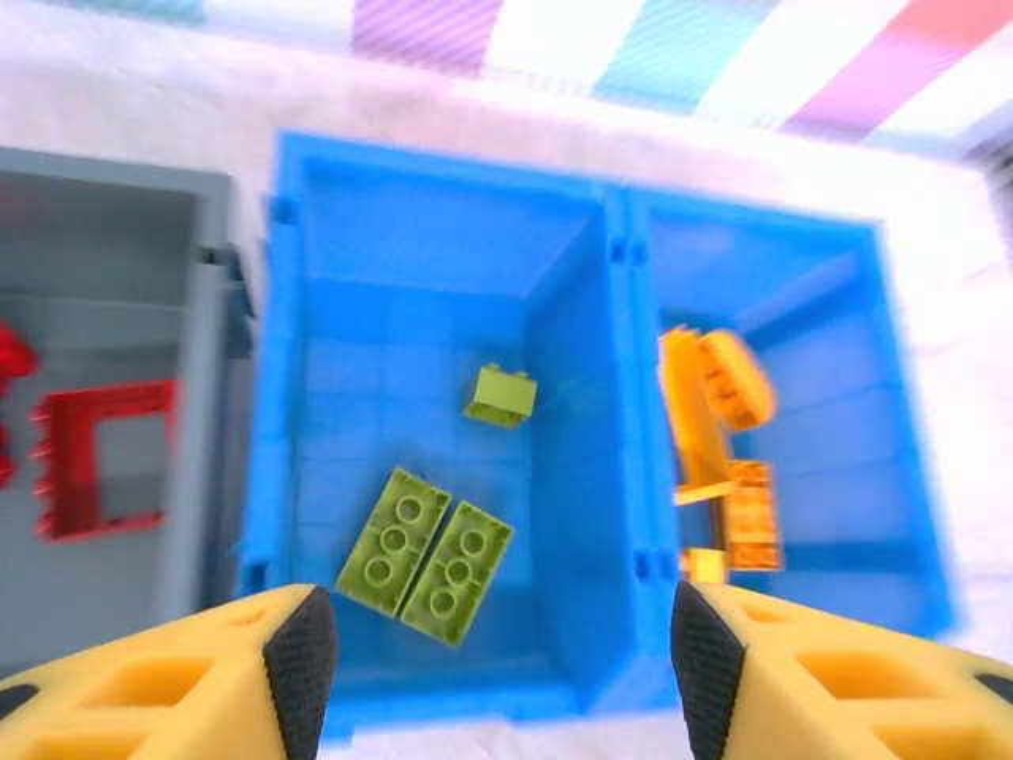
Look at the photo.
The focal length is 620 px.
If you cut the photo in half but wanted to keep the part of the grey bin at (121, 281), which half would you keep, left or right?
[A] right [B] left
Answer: [B]
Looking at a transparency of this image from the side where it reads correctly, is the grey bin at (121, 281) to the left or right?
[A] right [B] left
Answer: [B]
